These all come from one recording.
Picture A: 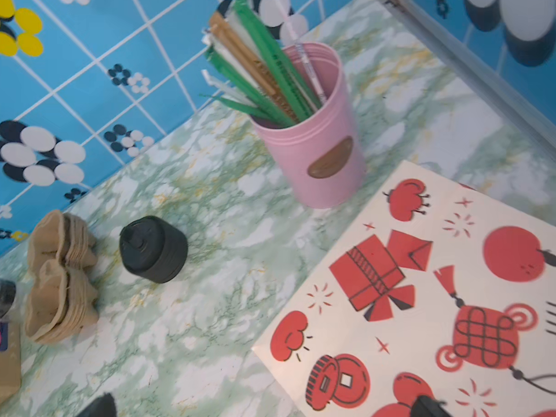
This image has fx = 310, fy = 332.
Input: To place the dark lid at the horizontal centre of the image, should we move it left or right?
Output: Right
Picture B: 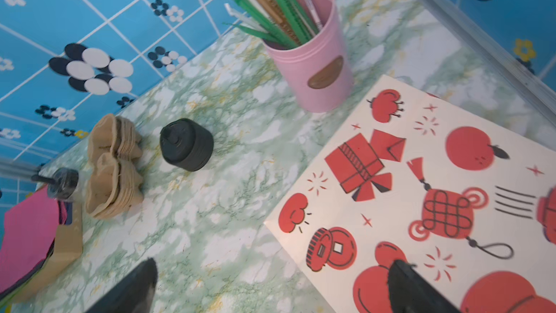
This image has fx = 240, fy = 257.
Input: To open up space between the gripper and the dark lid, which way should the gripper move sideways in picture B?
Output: Right
